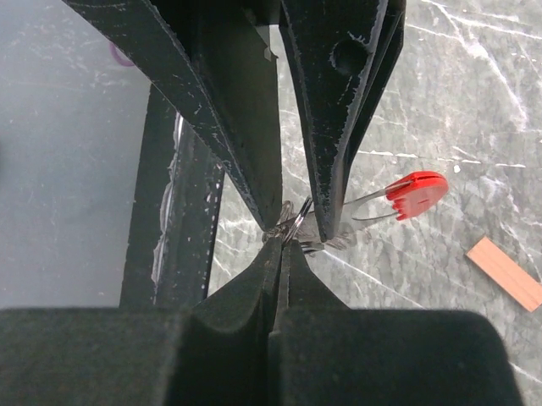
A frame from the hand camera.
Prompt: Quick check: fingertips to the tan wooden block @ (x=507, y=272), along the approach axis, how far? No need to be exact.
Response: Around 9 centimetres

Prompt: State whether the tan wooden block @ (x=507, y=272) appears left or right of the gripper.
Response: Right

